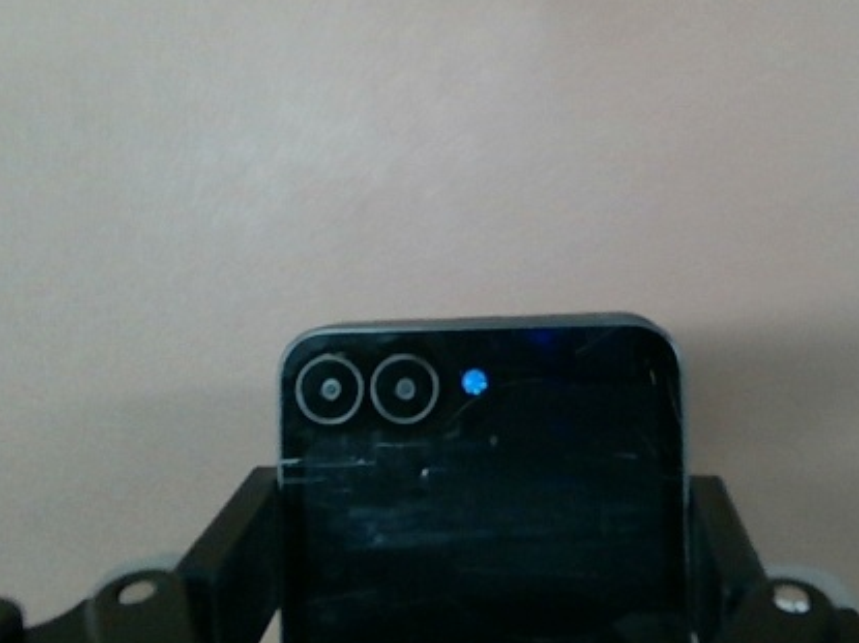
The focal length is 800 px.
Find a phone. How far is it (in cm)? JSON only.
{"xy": [485, 484], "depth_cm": 13.8}
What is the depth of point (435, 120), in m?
0.269
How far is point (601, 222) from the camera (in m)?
0.269
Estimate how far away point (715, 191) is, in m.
0.270
